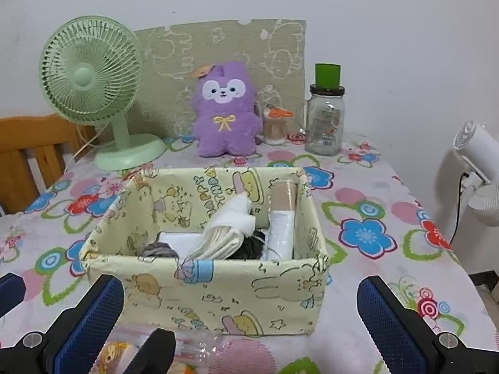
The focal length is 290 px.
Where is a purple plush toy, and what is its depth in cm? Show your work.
Pixel: (227, 125)
Edges: (194, 110), (253, 108)
Size in pixels = √((253 - 194)² + (110 - 108)²) = 59 px
True size ≈ 12.3 cm
Depth = focal length · true size / size in pixels = 290 · 12.3 / 59 = 60.5 cm
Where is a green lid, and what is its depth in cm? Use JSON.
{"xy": [327, 74], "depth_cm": 50.1}
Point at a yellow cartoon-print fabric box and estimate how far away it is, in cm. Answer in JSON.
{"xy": [237, 297], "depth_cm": 21.1}
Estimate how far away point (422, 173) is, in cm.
73.1
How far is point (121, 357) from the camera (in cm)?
18.3
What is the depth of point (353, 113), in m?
0.663
